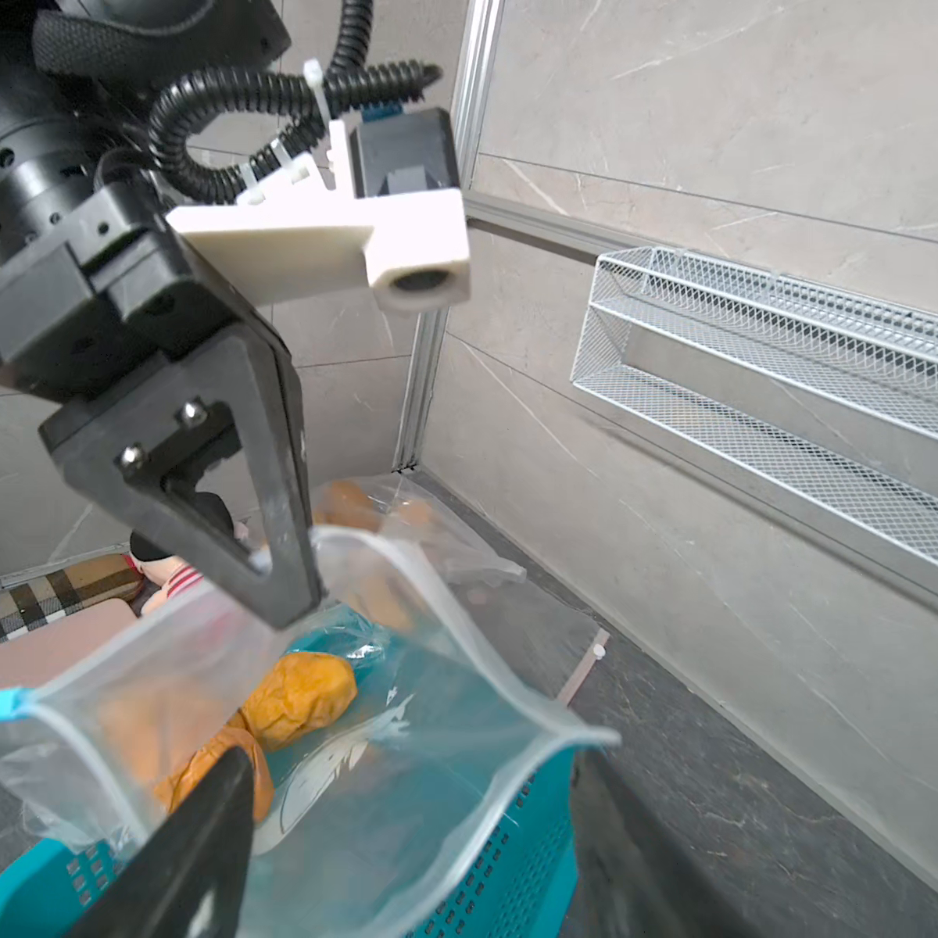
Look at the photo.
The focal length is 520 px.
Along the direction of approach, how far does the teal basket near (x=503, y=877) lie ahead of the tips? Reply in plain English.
In the pointing direction, the distance still to close between the jaws and the teal basket near (x=503, y=877) is 0.178 metres.

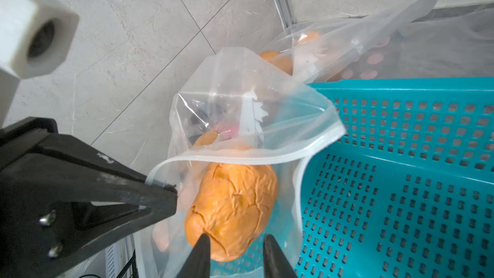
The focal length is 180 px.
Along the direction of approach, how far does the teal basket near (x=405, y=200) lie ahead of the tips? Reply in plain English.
In the pointing direction, the distance still to close between the jaws and the teal basket near (x=405, y=200) is 0.106 metres.

